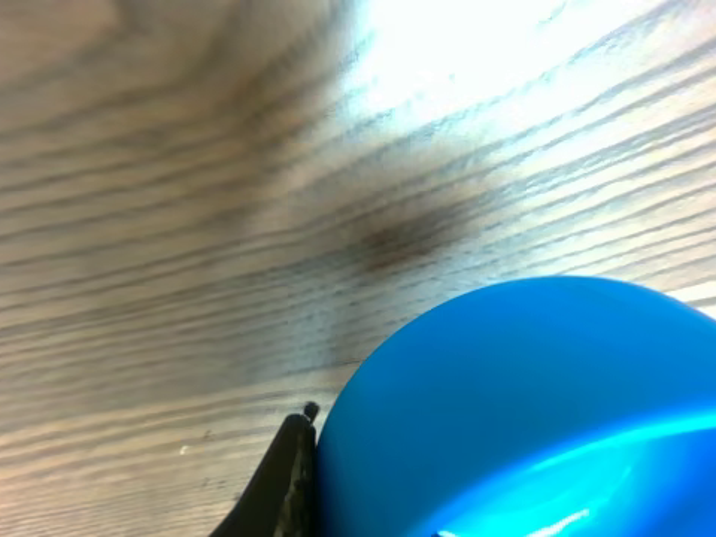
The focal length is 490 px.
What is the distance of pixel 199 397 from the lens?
0.169 meters

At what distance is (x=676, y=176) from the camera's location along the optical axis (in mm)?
144

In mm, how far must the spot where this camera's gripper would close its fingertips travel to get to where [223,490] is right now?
119

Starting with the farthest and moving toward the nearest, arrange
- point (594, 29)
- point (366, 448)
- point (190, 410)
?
point (190, 410) → point (594, 29) → point (366, 448)

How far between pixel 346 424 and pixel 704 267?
140 millimetres

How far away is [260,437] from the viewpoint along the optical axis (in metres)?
0.179

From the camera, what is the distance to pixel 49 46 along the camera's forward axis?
0.121 metres

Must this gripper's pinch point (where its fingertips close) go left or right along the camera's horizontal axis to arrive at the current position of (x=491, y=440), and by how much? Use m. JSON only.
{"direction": "right", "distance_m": 0.021}

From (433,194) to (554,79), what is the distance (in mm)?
43

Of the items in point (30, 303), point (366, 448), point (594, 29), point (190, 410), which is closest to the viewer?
point (366, 448)

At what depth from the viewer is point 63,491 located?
0.186 m

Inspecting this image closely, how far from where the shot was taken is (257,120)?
0.131 metres

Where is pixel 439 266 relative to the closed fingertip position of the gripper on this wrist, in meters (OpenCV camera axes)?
(0.030, -0.035, 0.058)

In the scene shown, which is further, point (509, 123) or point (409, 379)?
point (509, 123)

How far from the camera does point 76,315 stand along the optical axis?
15.3 cm

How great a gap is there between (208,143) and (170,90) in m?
0.016

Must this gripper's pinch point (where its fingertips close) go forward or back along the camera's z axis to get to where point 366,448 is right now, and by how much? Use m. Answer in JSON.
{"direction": "back", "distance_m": 0.026}

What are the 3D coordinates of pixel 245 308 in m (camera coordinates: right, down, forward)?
(-0.036, 0.013, 0.155)

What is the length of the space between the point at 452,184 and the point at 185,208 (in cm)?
7.8

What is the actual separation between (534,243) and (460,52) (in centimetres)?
6.1

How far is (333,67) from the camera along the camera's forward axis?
0.415ft

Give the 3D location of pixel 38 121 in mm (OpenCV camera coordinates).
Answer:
(-87, -40, 128)

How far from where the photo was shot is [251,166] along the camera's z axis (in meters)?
0.136

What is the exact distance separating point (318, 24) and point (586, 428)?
0.110 m

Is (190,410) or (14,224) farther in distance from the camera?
(190,410)

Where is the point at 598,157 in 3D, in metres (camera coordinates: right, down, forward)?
(0.068, -0.032, 0.140)

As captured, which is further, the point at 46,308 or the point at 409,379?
the point at 46,308
